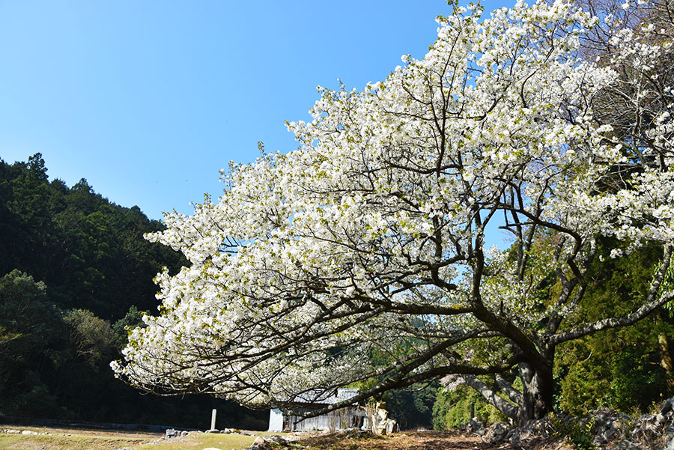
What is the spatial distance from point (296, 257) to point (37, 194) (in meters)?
47.8

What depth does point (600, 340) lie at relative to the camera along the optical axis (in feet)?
39.0

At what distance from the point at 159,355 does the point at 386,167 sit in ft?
12.9

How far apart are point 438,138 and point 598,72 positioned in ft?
12.4

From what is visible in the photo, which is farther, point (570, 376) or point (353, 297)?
point (570, 376)

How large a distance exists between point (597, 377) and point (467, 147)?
12.0m

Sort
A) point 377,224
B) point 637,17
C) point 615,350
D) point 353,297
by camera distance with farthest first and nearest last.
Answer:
point 615,350 → point 637,17 → point 353,297 → point 377,224

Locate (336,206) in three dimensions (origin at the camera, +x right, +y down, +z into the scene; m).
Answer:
(0.00, -0.21, 4.81)

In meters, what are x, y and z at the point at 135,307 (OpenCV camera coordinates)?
(-19.22, 7.84, 41.84)

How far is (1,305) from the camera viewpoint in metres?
28.5

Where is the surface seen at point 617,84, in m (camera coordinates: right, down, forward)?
(6.41, -3.22, 10.05)

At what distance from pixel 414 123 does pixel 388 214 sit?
4.14 feet

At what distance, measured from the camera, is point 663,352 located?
38.4 feet

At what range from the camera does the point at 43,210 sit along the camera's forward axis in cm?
4362

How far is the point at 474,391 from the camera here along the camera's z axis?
82.3 ft

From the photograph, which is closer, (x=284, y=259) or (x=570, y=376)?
(x=284, y=259)

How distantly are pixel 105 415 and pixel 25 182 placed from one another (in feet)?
80.0

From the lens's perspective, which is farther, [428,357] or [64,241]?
[64,241]

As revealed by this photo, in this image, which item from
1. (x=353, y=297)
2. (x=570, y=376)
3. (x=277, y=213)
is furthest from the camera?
(x=570, y=376)

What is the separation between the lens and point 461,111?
6.14 metres

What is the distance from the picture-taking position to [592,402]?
13906 millimetres

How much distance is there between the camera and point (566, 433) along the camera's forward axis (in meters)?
7.34

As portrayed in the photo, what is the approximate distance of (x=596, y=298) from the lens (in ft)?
38.1
